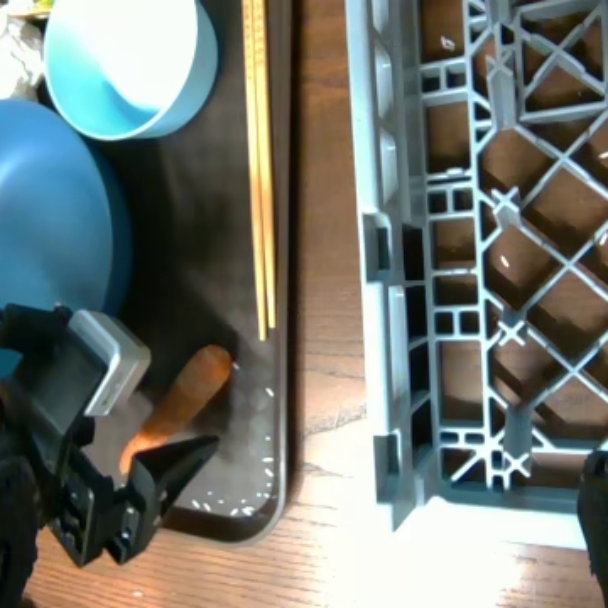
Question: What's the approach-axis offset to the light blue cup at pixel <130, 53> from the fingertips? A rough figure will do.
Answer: roughly 35 centimetres

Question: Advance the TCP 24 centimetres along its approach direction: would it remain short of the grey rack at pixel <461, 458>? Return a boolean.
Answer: false

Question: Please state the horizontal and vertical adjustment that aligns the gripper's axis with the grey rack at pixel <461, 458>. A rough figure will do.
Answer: 9 centimetres right / 14 centimetres down

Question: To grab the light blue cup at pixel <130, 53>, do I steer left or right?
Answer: left

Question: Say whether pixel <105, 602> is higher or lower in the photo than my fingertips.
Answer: lower

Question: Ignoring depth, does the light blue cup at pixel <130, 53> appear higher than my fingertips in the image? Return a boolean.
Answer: true

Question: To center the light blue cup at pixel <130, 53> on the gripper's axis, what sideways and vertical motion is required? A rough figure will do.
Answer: 12 centimetres left / 7 centimetres up

